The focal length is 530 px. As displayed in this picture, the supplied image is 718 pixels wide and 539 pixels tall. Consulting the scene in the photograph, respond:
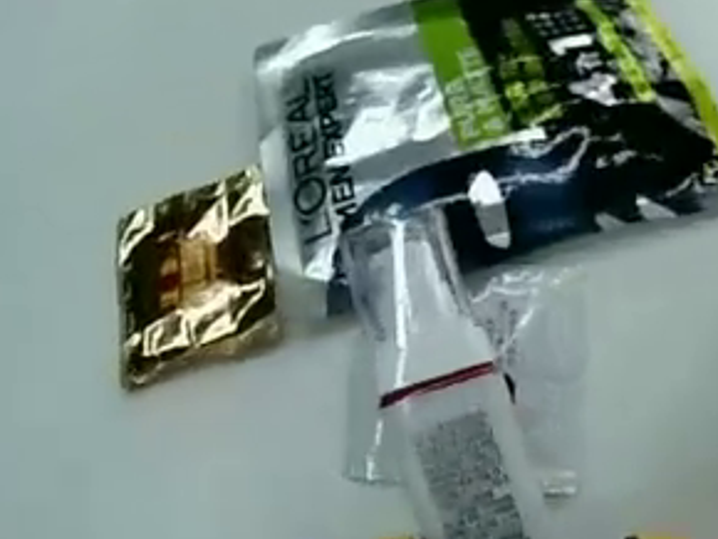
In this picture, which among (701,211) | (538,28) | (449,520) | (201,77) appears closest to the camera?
(449,520)

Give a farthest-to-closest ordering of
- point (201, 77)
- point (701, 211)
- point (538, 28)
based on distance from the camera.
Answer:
point (201, 77), point (538, 28), point (701, 211)

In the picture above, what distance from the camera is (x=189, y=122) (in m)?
0.195

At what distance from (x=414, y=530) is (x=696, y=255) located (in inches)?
4.57

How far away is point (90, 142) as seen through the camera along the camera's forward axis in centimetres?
20.8

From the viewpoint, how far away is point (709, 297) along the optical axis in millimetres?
129

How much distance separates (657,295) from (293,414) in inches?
4.38

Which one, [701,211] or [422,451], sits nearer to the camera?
[422,451]

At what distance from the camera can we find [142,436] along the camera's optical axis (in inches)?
6.12

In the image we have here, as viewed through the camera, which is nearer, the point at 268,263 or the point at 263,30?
the point at 268,263

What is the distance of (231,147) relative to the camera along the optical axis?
0.184 metres

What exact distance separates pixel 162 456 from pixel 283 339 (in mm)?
56

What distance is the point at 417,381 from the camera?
0.358ft

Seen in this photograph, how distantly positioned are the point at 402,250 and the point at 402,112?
6.3cm

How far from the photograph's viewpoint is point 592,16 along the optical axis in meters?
0.172

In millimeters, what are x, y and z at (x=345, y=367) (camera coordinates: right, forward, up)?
(-4, 147, -27)

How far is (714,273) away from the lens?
13.1 centimetres

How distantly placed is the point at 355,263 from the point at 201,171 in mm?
83

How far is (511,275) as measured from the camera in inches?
5.69

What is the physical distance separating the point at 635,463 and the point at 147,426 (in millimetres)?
148

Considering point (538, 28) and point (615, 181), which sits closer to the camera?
point (615, 181)

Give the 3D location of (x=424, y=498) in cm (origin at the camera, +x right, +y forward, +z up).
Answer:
(1.2, 10.3, -4.8)

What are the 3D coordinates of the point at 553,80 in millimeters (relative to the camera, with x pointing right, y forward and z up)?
(63, 162, 66)
